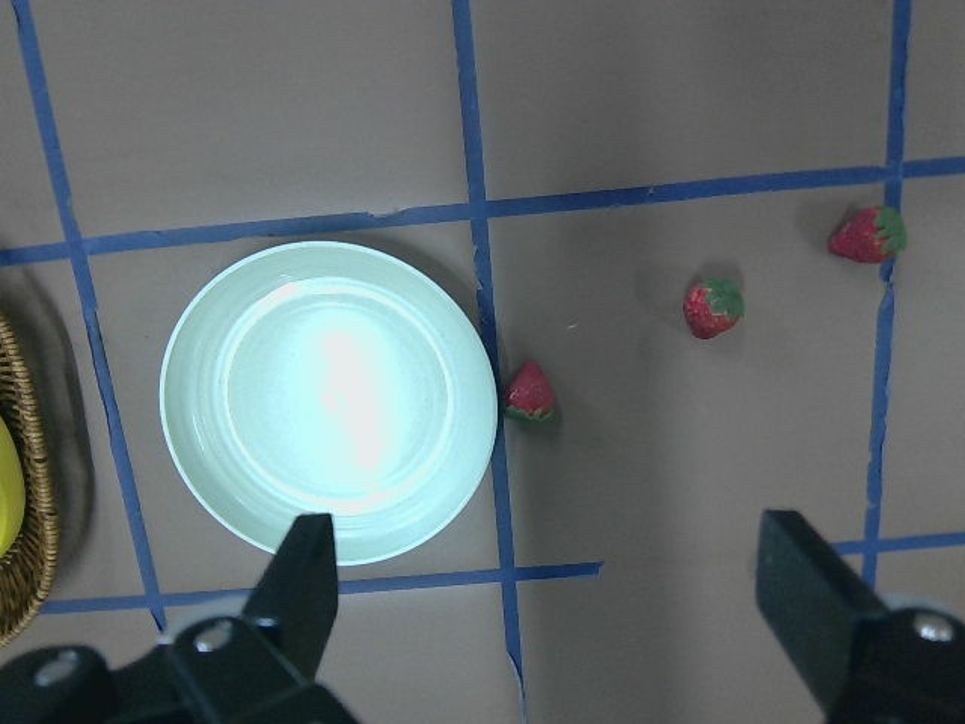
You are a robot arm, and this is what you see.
> gripper to the plate located at column 326, row 377: go left or go right?
left
> Along the direction of approach, how far does the plate located at column 326, row 377 lie ahead of the tips in m? Digits only.
0.265
